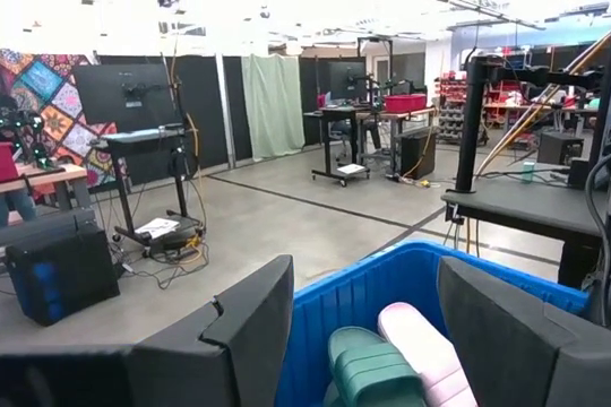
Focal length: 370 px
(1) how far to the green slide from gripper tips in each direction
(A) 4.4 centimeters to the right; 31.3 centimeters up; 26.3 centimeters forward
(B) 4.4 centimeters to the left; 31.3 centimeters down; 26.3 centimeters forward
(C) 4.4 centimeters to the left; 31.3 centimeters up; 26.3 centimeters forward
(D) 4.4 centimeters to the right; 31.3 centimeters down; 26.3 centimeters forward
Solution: (D)
